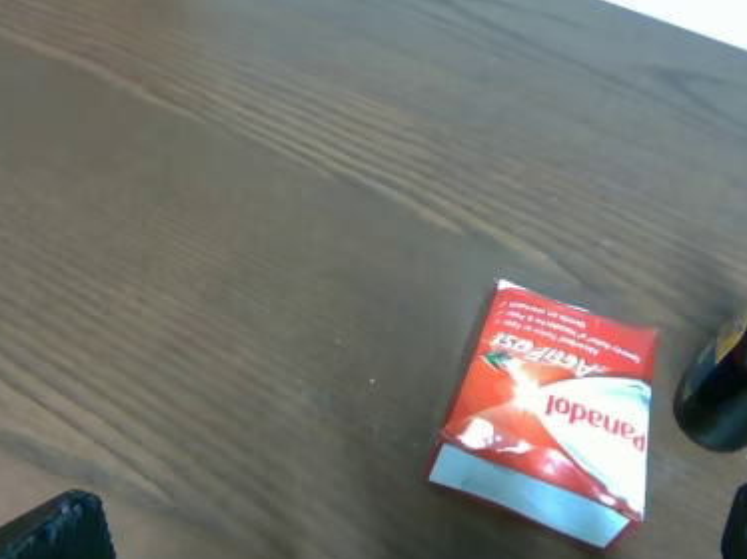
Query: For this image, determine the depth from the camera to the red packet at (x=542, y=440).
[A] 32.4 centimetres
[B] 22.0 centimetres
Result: B
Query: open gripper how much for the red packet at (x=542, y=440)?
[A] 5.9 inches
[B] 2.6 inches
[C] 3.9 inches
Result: B
